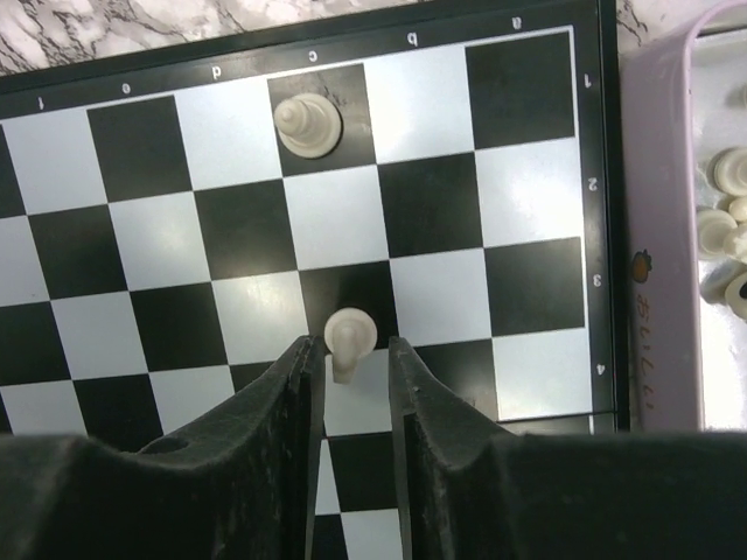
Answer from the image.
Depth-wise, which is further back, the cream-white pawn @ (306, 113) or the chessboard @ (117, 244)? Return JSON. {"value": "chessboard"}
